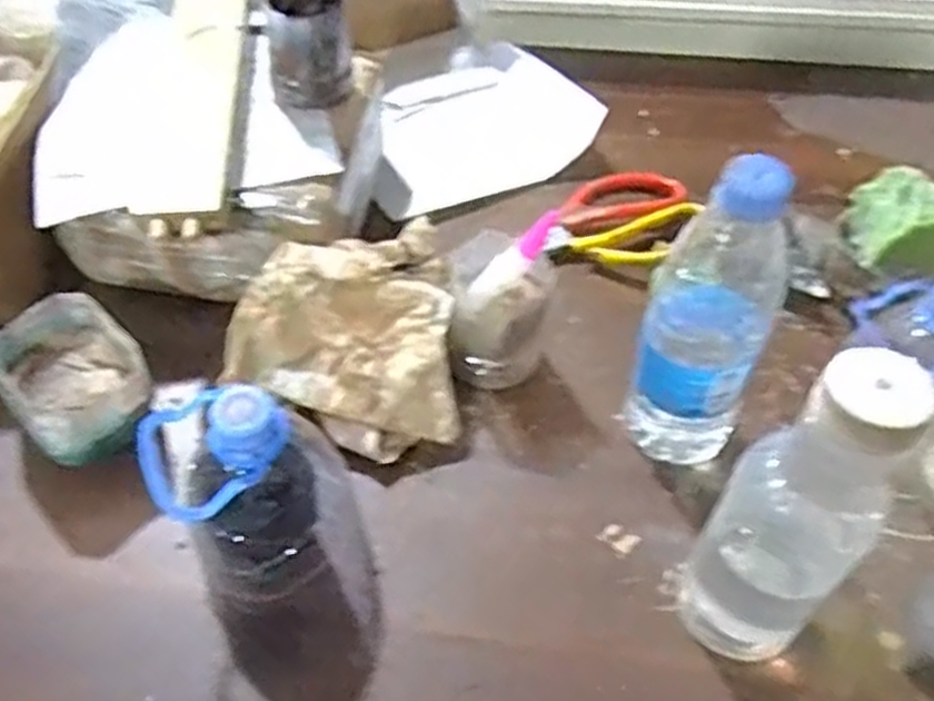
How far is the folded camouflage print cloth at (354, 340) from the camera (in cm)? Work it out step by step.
Opposite edges: (379, 240), (379, 463)
Actual size ≈ 14.6 cm
Size in pixels = 463 - 240 = 223 px
Focal length ≈ 880 px
Depth = focal length × actual size / size in pixels = 880 × 14.6 / 223 = 57.6 cm
